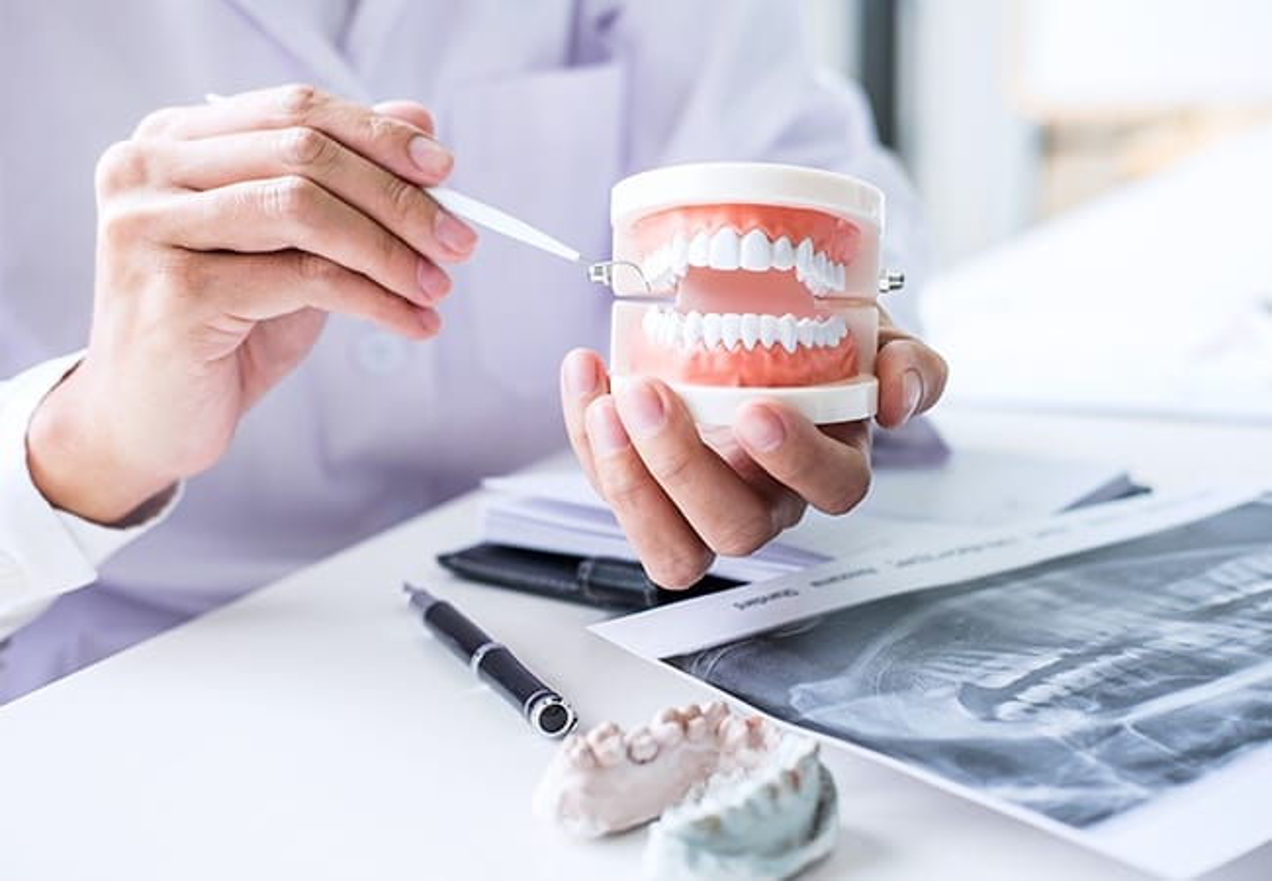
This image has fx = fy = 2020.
> From the viewpoint of this shot, is the black pen at pixel (x=494, y=664) under 70 cm away? (yes/no)
yes
> What distance is the white dental instrument at pixel (x=515, y=230) from the camera at in centimeters? Number only.
58.8
> what is distance of the dental model at pixel (x=750, y=286) to the camera
I need it in centimeters. Number only.
59.6
> How far is the point at (x=924, y=739) from where the picture was taken in centimeters? Number only.
49.8
> What distance separates the dental model at pixel (x=750, y=286) from the point at (x=668, y=353) in centimeters? Number only.
5.0
> Compute the depth of the point at (x=1073, y=737) in camera coordinates. I need it in centimeters. Number only.
49.8
> Can you estimate how far the white dental instrument at pixel (x=515, y=230) is from the black pen at pixel (x=494, y=664) in centimeters? Number only.
12.6
> Not the pixel distance, the real one: how far is the point at (x=286, y=547) from the point at (x=924, y=739) in centimeters? Number only.
40.0
